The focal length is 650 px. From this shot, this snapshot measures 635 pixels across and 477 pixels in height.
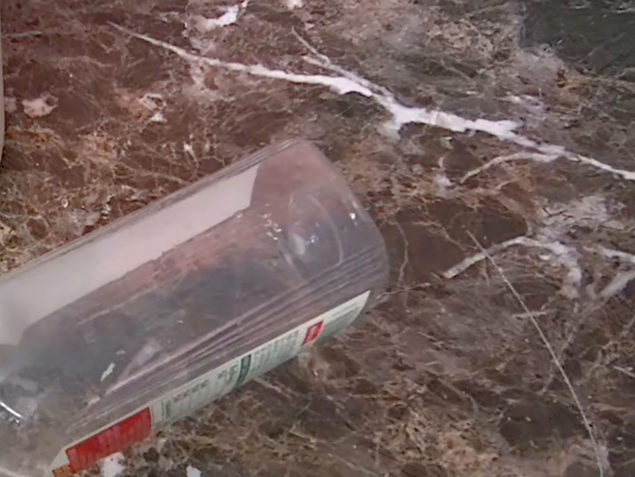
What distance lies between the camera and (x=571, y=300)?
32.2 cm

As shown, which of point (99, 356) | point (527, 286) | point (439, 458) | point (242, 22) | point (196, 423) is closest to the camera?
point (99, 356)

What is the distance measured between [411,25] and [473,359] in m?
0.168

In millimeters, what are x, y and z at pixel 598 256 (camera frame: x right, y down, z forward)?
(108, 10, 337)

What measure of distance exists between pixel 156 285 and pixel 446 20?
24.1 cm

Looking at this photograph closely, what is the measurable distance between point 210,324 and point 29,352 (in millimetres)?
57

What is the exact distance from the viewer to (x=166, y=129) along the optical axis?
30.8 centimetres

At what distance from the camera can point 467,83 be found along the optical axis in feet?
1.214

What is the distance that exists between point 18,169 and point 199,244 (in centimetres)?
11.6

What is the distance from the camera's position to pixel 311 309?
217 mm

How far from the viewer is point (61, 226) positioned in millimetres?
267

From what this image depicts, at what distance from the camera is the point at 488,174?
0.344 meters

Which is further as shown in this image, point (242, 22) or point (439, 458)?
point (242, 22)

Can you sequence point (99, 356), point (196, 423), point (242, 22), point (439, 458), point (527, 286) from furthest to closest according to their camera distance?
point (242, 22)
point (527, 286)
point (439, 458)
point (196, 423)
point (99, 356)

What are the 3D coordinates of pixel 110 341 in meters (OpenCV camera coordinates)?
(-0.061, 0.029, 0.193)

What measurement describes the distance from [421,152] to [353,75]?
0.160ft

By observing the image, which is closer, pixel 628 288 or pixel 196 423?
pixel 196 423

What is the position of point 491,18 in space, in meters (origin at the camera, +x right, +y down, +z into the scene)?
(0.077, -0.100, 0.397)

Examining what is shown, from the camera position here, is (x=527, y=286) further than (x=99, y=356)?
Yes

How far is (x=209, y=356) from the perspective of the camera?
0.199 meters

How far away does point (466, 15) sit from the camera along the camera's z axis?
0.394 meters

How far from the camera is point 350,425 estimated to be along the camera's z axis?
264 mm

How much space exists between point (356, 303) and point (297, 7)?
0.192 meters
